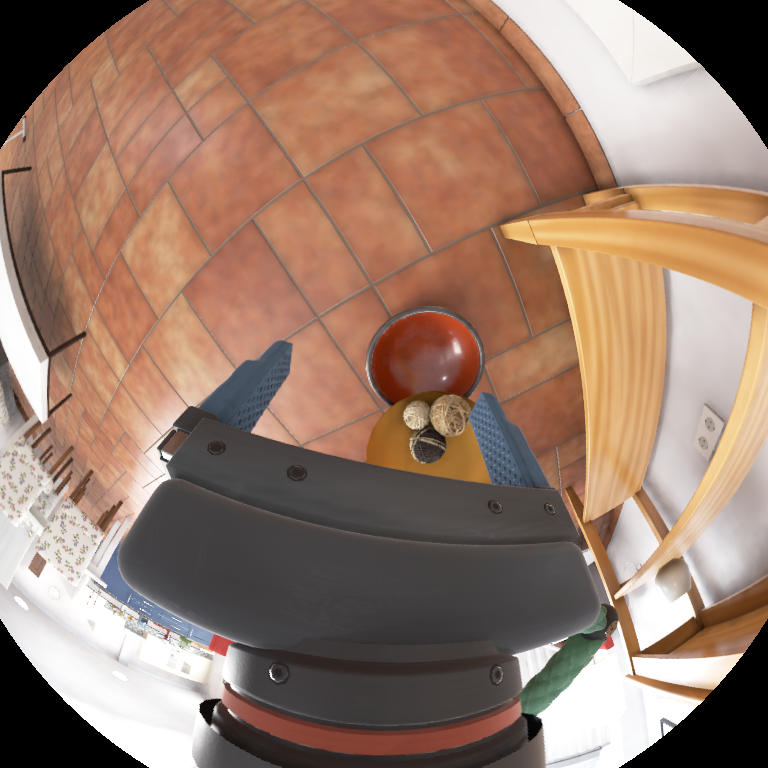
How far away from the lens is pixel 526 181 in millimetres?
431

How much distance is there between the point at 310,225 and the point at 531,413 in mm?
782

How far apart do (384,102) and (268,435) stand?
96.8cm

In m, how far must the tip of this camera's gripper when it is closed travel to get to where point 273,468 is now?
0.103

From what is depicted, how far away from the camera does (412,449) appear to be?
54.2 cm

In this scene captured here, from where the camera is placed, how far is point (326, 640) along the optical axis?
0.088ft

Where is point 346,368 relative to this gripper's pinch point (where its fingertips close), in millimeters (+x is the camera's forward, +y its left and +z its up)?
(530, 97, 38)

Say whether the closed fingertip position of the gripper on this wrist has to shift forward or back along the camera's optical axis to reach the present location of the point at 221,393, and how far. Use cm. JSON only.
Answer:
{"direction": "back", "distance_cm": 6.4}

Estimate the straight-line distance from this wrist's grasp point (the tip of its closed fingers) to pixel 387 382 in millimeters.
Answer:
482

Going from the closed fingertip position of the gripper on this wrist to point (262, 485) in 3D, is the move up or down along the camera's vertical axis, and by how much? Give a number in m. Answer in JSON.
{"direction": "down", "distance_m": 0.022}

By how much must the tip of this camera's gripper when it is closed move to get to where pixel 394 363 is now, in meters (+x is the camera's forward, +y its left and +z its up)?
(0.494, -0.024, 0.048)

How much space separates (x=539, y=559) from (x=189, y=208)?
838mm

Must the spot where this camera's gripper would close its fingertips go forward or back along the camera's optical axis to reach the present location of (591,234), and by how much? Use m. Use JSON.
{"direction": "forward", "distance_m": 0.067}

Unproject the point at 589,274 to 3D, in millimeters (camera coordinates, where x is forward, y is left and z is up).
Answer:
(351, -359, 191)

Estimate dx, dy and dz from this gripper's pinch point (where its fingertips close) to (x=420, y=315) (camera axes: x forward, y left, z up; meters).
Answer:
(0.412, -0.077, 0.146)

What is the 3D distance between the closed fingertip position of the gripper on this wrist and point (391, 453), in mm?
469

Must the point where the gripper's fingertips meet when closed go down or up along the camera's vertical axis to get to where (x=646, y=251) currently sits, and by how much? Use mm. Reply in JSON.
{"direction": "up", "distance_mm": 124}

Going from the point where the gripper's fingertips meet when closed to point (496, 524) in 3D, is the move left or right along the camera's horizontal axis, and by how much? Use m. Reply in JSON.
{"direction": "right", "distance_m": 0.026}

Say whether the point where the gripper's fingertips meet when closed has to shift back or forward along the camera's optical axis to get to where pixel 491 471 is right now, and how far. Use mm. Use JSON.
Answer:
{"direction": "back", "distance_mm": 33}

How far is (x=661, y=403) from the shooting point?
521 mm
